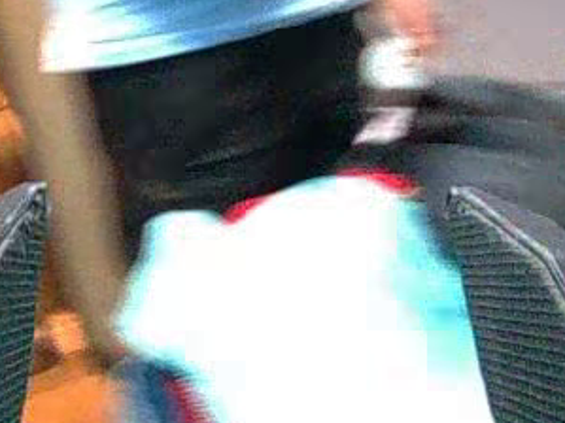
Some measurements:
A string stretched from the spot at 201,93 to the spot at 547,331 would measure 56.9 centimetres.
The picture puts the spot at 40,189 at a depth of 10.3 centimetres.
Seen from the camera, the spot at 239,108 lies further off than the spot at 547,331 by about 55.5 centimetres.
